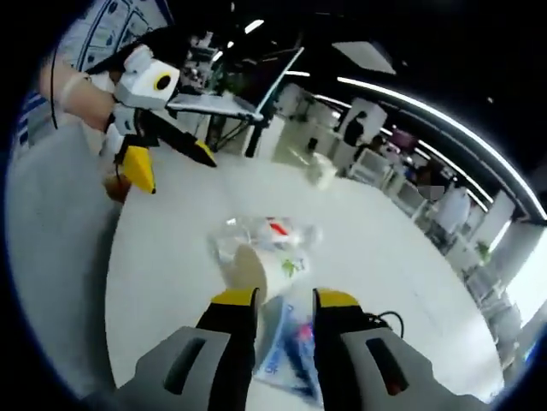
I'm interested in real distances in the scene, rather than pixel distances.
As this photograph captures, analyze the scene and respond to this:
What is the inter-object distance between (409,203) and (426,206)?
39.6 cm

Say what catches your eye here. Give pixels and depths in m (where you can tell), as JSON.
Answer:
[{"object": "table", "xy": [359, 248], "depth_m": 0.396}, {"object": "cup", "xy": [265, 270], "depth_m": 0.178}, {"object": "black cable", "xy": [402, 324]}, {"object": "blue packet", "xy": [286, 347], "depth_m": 0.153}]

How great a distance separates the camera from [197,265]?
21.2cm

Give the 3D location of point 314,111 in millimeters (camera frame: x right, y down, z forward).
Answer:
(889, -2686, 4450)

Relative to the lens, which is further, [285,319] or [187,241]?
[187,241]

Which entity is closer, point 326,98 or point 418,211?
point 418,211

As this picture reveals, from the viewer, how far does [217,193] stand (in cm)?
35.6

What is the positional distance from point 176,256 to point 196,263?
2.9 cm

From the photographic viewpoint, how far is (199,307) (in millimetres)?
168

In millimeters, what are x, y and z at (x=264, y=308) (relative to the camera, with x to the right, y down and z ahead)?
(-22, 124, 202)

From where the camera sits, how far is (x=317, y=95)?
171.04 inches

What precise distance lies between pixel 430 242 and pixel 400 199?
6.293ft

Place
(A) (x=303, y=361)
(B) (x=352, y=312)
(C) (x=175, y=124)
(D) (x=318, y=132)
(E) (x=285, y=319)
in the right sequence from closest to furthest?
(B) (x=352, y=312)
(A) (x=303, y=361)
(E) (x=285, y=319)
(C) (x=175, y=124)
(D) (x=318, y=132)

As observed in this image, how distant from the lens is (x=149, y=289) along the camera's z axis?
0.501 feet

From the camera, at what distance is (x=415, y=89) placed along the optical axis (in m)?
2.255

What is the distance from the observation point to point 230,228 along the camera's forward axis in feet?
0.956

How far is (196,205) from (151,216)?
3.39 inches

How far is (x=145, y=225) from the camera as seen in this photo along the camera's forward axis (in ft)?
0.712
